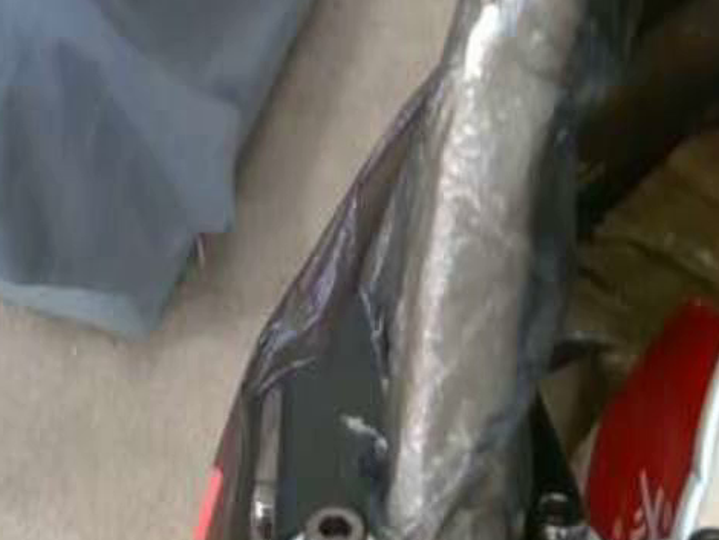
What's the 3D distance the spot at pixel x=49, y=395 to the spot at pixel x=219, y=147, in m? Number only. -> 0.249
Check: the spot at pixel x=266, y=132 nearer than 0.4 m to camera? Write 1 for yes and 0 for no. -> 0
Distance of the spot at pixel x=126, y=377 from the lens, in m? Number only. -> 0.605
How much distance separates the camera from the spot at pixel x=429, y=51, in m? Number only. -> 0.776
Would the spot at pixel x=219, y=147 be more than 0.3 m from the camera in this shot? Write 1 for yes and 0 for no. -> 1
How far off is the spot at pixel x=5, y=396 from whoever took this picture, in m? Number only. -> 0.607
Measure how far the spot at pixel x=126, y=377 and the spot at pixel x=28, y=367 are from each other. Give it in m. Number only. -> 0.093
How far is the spot at pixel x=49, y=395 from where the picture was taken, in m? Number only. -> 0.604
